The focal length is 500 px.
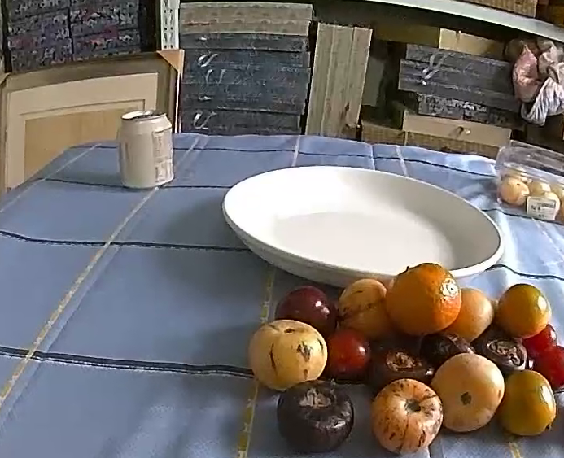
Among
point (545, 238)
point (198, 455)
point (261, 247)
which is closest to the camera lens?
point (198, 455)

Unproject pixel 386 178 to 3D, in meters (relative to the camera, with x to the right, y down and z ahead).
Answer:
(0.118, -0.061, 0.566)

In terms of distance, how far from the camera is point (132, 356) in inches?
12.14

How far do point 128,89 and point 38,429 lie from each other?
4.454ft

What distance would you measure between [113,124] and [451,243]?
48.90 inches

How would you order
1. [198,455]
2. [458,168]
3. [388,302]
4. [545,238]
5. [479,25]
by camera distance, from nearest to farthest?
[198,455] < [388,302] < [545,238] < [458,168] < [479,25]

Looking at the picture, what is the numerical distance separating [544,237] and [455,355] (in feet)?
1.124

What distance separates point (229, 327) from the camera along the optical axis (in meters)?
0.341

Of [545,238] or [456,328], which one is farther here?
[545,238]

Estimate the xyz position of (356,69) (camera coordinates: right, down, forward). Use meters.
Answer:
(0.224, -0.510, 1.506)

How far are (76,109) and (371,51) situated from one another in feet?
3.068

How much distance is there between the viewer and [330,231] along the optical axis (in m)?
0.483

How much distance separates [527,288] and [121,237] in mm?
358

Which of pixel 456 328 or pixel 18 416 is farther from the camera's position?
pixel 456 328

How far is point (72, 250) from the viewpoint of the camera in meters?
0.442

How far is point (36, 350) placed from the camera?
0.309 metres

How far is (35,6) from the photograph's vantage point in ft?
4.865

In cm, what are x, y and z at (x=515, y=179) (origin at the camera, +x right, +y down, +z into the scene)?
(31.6, -8.5, 63.9)

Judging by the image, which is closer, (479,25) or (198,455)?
(198,455)

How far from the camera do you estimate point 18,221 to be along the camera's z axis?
0.495 m

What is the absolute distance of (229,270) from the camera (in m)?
0.416

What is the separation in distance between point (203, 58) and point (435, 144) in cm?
75.3

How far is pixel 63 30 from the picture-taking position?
1.516 m
